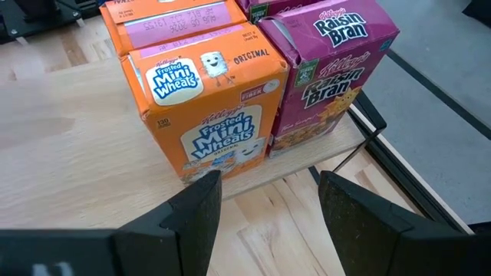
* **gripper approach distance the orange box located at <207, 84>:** 2.0 centimeters
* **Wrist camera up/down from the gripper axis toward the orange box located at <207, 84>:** Up
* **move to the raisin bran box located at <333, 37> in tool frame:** Right by 3.6 centimeters, up by 6.1 centimeters, forward by 5.1 centimeters
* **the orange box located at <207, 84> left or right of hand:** Left
